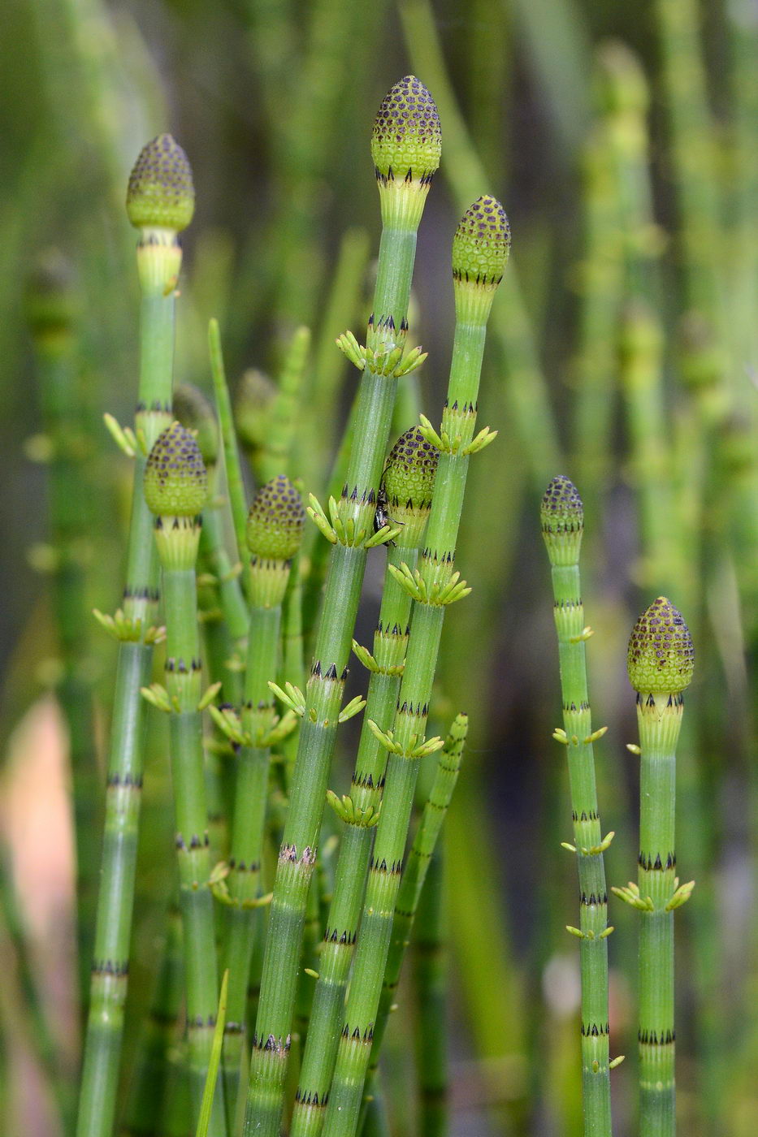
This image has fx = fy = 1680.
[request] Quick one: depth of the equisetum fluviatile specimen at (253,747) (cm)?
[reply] 23.3 cm.
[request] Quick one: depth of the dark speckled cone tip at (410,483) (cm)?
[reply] 21.4 cm.
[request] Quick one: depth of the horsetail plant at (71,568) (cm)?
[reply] 34.0 cm.
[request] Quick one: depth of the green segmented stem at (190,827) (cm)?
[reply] 23.3 cm.
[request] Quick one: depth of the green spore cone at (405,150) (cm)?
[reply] 20.8 cm.
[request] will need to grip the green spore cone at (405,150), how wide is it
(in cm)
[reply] 0.9 cm.
